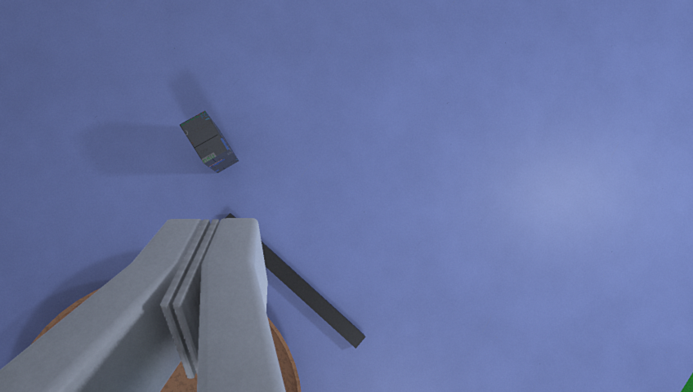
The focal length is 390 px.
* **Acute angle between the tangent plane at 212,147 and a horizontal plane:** 0 deg
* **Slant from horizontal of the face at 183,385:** 0 deg
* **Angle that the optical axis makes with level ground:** 81 deg
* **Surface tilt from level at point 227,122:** 0 deg
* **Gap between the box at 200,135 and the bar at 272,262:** 3.8 cm
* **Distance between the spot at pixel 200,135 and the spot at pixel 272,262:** 12.4 cm
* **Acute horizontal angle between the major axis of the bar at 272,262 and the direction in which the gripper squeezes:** 43 deg
